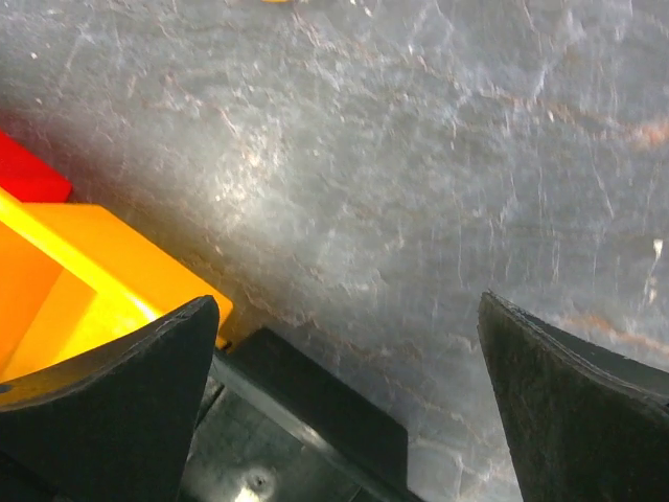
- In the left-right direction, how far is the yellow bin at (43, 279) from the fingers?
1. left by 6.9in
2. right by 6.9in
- 1
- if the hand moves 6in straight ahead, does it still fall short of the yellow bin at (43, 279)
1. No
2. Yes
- 1
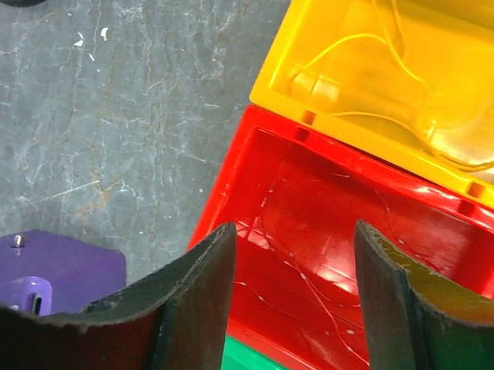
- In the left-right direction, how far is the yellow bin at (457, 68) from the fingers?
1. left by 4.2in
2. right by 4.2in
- 2
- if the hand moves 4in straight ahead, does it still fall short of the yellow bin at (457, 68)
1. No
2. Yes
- 2
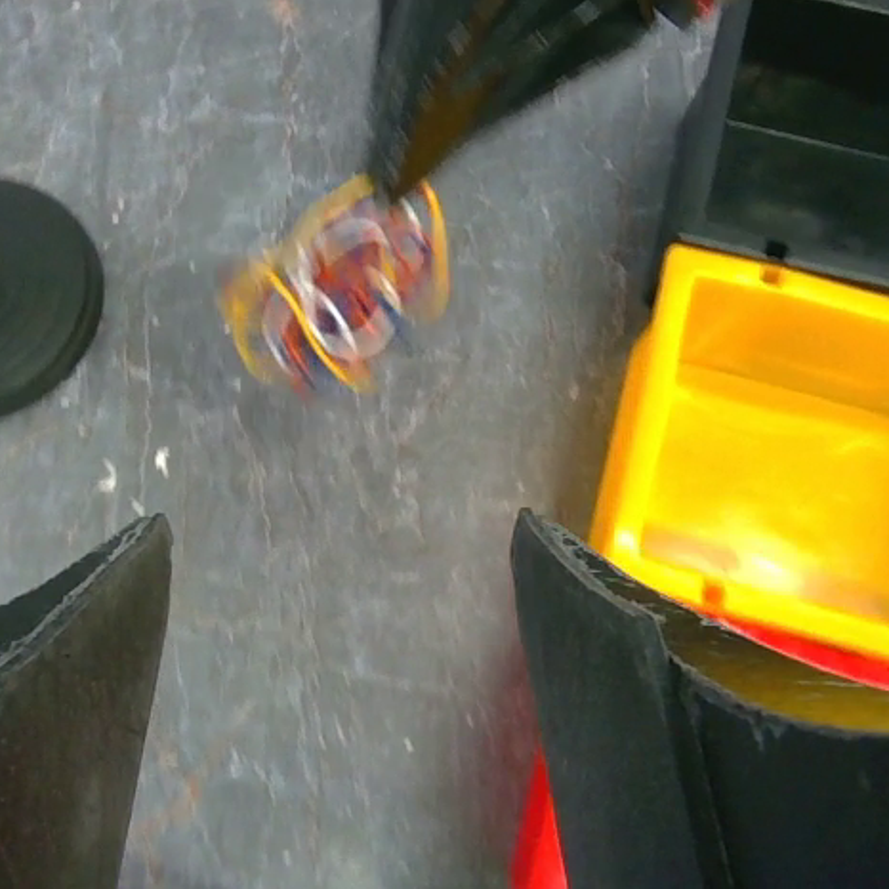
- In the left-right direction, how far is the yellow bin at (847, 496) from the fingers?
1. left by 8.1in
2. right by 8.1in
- 2
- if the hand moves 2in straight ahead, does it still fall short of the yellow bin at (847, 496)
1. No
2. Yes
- 2
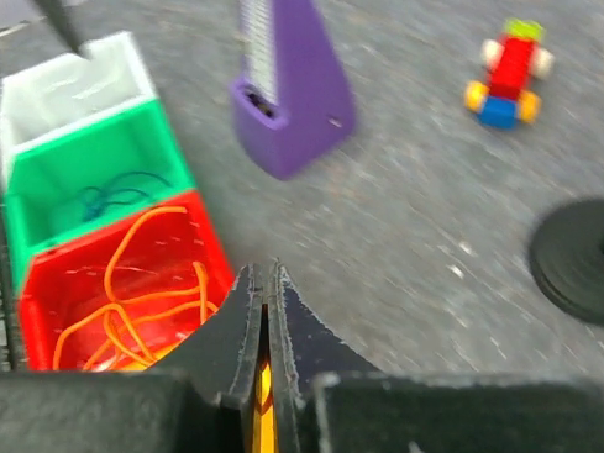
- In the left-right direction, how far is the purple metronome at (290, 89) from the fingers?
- right by 0.7in
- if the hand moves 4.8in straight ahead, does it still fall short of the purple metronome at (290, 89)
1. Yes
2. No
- 1
